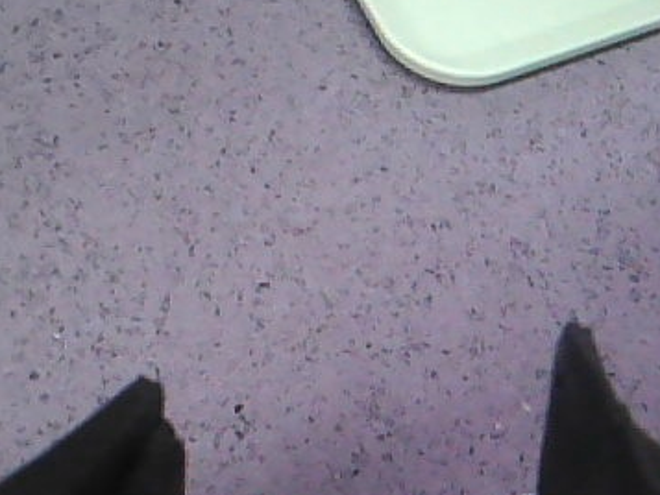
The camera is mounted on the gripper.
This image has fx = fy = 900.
Which has the larger distance to the camera, the spot at 609,135 or the spot at 550,470?
The spot at 609,135.
the spot at 394,132 further than 13 cm from cam
Yes or no?
Yes.
What's the as-the-crow-flies distance from the spot at 394,132 to the spot at 609,135?
8.0 cm.
What distance is there between the spot at 612,191 and the spot at 365,440?
12.8 cm.
Calculate the distance from the spot at 126,204 to the spot at 550,470.
21.1 cm.
Is the spot at 365,440 more than 17 cm from where the picture was taken? Yes or no?
Yes.
What is the depth value of the spot at 126,204?
30.2 cm.
